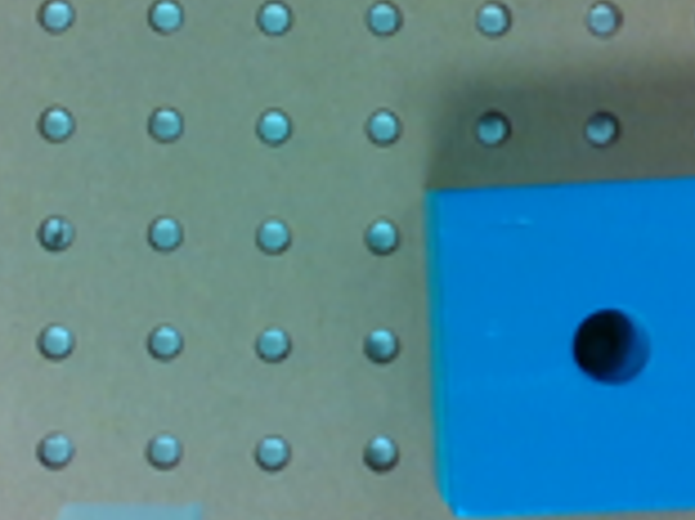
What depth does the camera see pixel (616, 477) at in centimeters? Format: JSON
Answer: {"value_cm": 37}
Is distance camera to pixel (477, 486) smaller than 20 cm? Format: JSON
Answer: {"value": false}
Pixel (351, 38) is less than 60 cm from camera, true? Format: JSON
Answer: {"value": true}
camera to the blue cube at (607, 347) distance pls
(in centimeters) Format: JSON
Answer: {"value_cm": 39}
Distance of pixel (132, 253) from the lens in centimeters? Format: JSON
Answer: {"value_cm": 40}
